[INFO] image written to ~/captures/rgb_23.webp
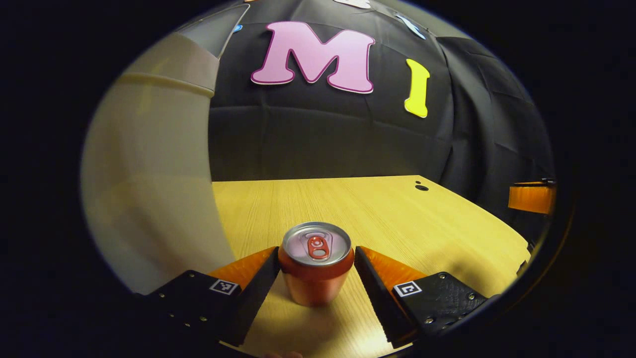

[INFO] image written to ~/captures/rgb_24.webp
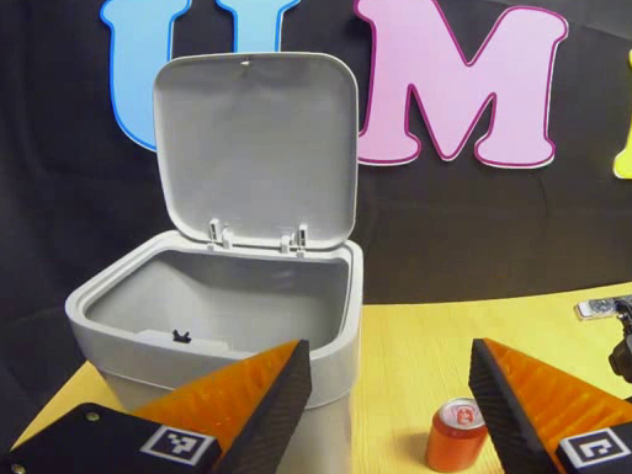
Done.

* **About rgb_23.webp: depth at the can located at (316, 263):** 9.3 centimeters
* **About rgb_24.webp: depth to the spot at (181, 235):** 39.7 centimeters
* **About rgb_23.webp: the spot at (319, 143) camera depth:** 45.8 centimeters
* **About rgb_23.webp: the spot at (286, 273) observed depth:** 10.2 centimeters
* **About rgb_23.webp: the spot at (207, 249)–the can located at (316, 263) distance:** 11.4 centimeters
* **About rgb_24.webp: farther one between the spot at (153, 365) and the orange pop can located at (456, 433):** The orange pop can located at (456, 433)
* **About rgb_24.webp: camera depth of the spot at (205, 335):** 44.0 centimeters
